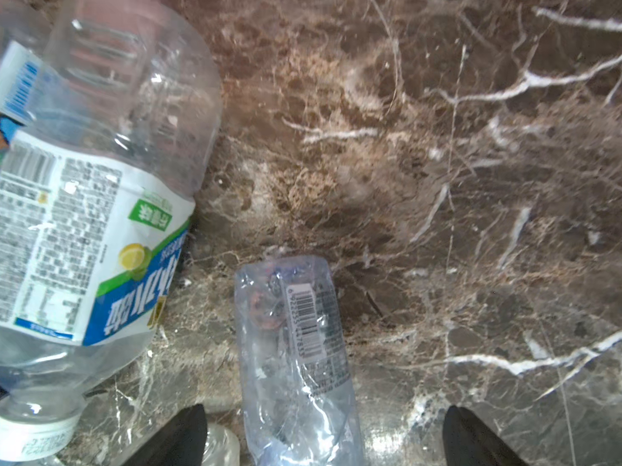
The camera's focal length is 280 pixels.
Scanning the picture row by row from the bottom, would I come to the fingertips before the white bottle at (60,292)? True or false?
True.
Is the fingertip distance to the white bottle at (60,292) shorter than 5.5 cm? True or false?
False.
